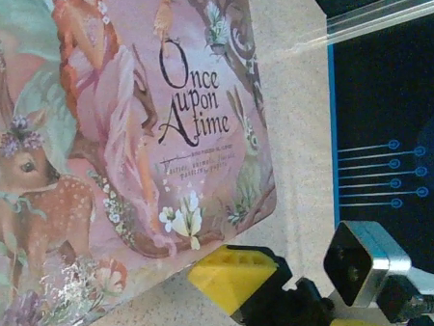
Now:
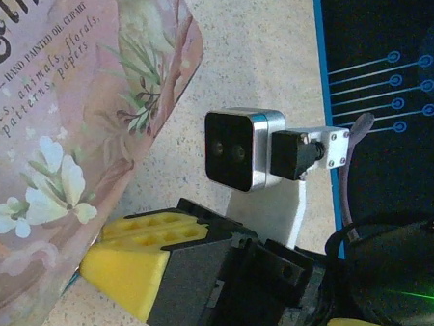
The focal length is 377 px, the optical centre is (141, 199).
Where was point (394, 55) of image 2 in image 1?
[394, 143]
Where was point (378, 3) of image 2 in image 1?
[382, 99]
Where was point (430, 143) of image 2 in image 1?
[422, 219]
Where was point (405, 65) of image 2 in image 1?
[403, 152]
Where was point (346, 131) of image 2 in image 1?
moved
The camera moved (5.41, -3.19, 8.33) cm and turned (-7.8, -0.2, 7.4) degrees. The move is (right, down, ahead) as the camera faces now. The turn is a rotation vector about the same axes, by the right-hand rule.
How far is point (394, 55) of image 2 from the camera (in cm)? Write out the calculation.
Same point in image 1: (394, 143)
Lens distortion: small
Without the rotation = (394, 143) rotated by (7.8, 0.2, -7.4) degrees = (392, 55)
Disparity in x = 392 - 394 = -2 px, too small to triangulate
Depth ~ 58.3 cm
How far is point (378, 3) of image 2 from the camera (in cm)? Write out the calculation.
Same point in image 1: (382, 99)
Lens distortion: small
Without the rotation = (382, 99) rotated by (7.8, 0.2, -7.4) degrees = (378, 9)
Disparity in y = 9 - 3 = 6 px, too small to triangulate
Depth ~ 59.2 cm
